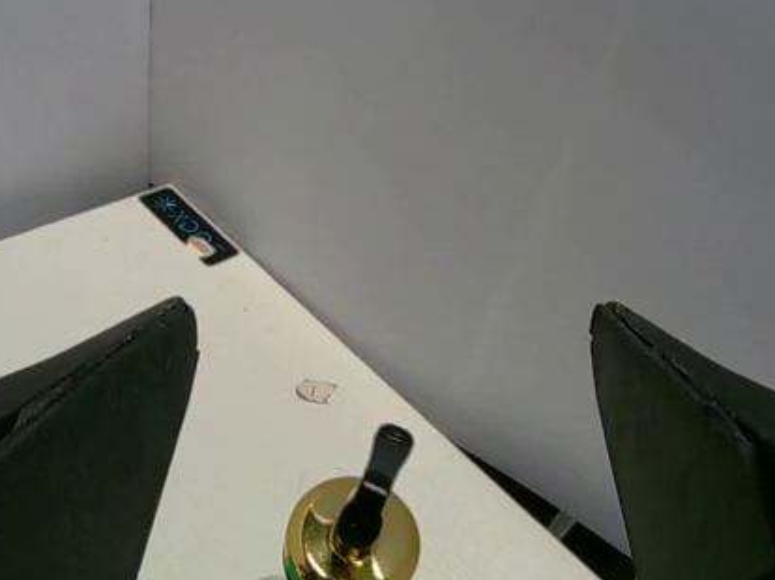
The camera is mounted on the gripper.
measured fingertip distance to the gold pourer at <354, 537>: 5 cm.
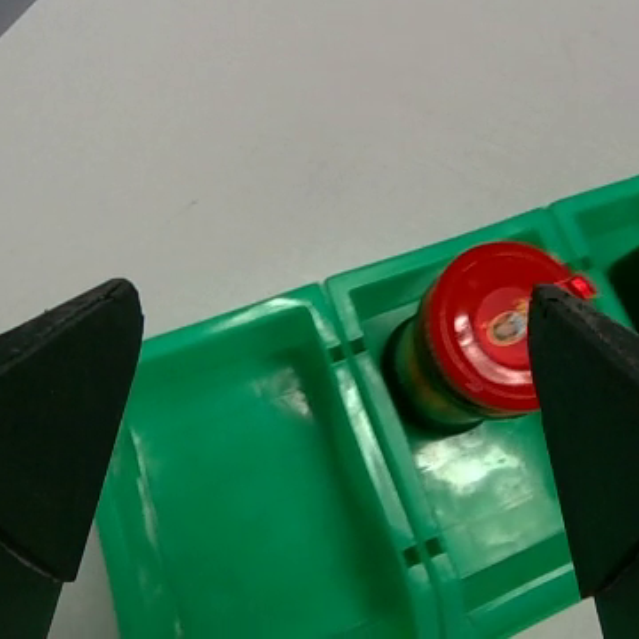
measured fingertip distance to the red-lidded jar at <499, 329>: 13 cm.
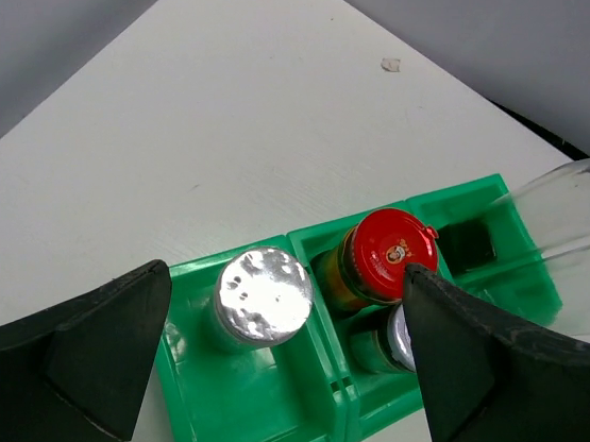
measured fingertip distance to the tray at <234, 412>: 25 cm.
